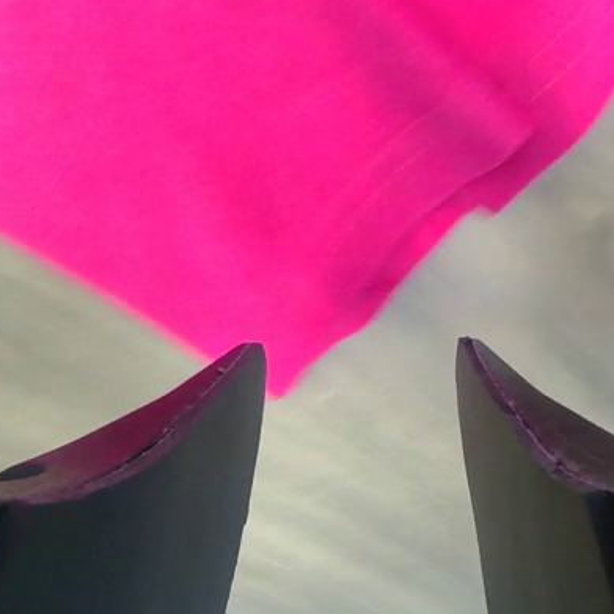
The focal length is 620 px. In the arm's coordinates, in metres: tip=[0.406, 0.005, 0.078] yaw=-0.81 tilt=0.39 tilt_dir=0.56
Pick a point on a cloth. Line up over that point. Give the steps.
Cloth: at (230, 104)
Going straight down, the gripper lands at: (351, 261)
Error right in the picture ≈ -0.031 m
Error up in the picture ≈ 0.050 m
Picture right, in the arm's axes = (cos(yaw), sin(yaw)) = (cos(-0.81), sin(-0.81)) = (0.689, -0.724)
Picture up, in the arm's axes = (-sin(yaw), cos(yaw)) = (0.724, 0.689)
Move = error right × picture right + error up × picture up = -0.031 × (0.689, -0.724) + 0.050 × (0.724, 0.689) = (0.015, 0.057) m
Goal = tip + move = (0.406, 0.005) + (0.015, 0.057) = (0.421, 0.062) m
Length of the move = √(0.015² + 0.057²) = 0.059 m
Lined up already (within 0.02 m)? 0.059 ≥ 0.02, so no
